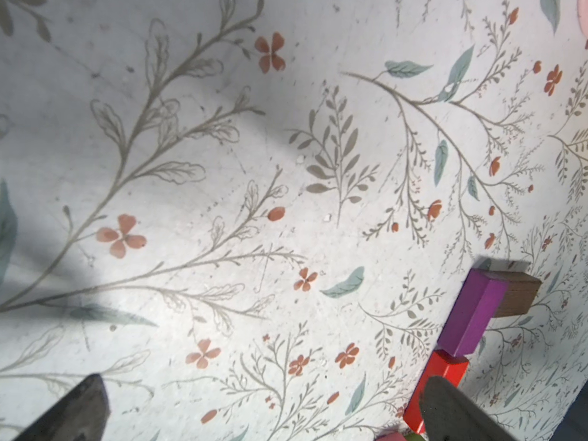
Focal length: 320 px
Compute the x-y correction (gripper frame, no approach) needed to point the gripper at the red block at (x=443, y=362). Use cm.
right 12.7, down 10.7
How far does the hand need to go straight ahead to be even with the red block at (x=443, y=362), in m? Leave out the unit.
0.097
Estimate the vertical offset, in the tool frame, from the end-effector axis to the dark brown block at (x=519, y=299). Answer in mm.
down 78
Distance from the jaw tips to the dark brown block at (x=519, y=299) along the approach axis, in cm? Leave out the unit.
12.7
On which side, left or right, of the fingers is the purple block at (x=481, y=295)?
right
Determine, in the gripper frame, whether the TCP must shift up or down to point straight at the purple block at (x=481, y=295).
down
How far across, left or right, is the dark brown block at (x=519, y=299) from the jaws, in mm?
right 193
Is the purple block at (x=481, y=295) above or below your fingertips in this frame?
above
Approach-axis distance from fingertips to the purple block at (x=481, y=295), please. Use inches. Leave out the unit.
4.2
